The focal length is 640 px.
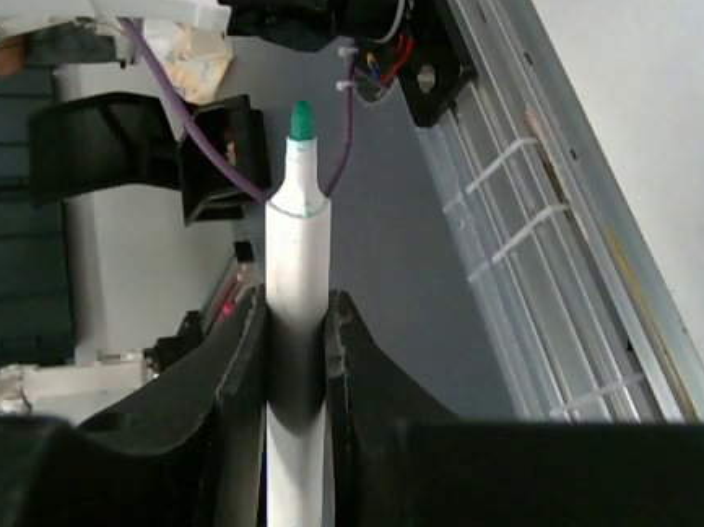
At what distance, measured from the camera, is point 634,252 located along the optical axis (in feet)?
1.063

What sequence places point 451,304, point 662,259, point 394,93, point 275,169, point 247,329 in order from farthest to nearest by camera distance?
point 275,169 → point 394,93 → point 451,304 → point 662,259 → point 247,329

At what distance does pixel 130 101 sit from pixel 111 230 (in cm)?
56.4

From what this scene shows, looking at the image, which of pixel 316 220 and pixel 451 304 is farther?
pixel 451 304

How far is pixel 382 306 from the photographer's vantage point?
0.556m

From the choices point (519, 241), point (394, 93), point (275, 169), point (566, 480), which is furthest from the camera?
point (275, 169)

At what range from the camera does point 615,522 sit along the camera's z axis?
0.106 feet

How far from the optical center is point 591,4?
327 millimetres

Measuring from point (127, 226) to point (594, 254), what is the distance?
89.36 inches

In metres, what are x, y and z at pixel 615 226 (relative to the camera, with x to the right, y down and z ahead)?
(0.136, -0.019, 0.333)

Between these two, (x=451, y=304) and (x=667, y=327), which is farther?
(x=451, y=304)

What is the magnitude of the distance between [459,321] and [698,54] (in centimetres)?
23.4

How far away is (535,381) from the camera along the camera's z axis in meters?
0.394

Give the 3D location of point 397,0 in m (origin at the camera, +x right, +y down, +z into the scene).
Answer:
(0.032, -0.188, 0.445)

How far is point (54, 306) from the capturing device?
222.5cm

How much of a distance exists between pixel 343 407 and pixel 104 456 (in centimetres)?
4.1

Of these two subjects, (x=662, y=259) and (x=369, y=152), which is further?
(x=369, y=152)

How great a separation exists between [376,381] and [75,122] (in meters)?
2.180

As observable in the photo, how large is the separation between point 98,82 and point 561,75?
246.8 cm

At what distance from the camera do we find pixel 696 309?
29.2 centimetres

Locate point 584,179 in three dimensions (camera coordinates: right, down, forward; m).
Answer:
(0.127, -0.046, 0.349)

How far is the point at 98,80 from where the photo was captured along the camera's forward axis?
8.063 ft

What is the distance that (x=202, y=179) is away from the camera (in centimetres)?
81.2
